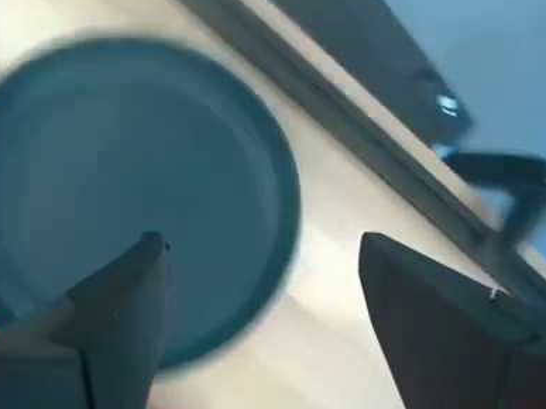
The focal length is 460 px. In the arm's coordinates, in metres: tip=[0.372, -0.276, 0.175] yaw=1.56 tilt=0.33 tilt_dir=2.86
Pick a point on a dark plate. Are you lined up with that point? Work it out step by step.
Dark plate: at (122, 143)
Spot straight below the gripper: (224, 196)
Error right in the image ≈ -0.062 m
Error up in the image ≈ 0.032 m
Image right, in the arm's axes = (cos(yaw), sin(yaw)) = (cos(1.56), sin(1.56)) = (0.011, 1.000)
Image up, in the arm's axes = (-sin(yaw), cos(yaw)) = (-1.000, 0.011)
Move = error right × image right + error up × image up = -0.062 × (0.011, 1.000) + 0.032 × (-1.000, 0.011) = (-0.033, -0.062) m
New position = tip + move = (0.372, -0.276) + (-0.033, -0.062) = (0.339, -0.338) m
Length of the move = √((-0.033)² + (-0.062)²) = 0.070 m
Lined up (within 0.02 m)? 0.070 ≥ 0.02, so no
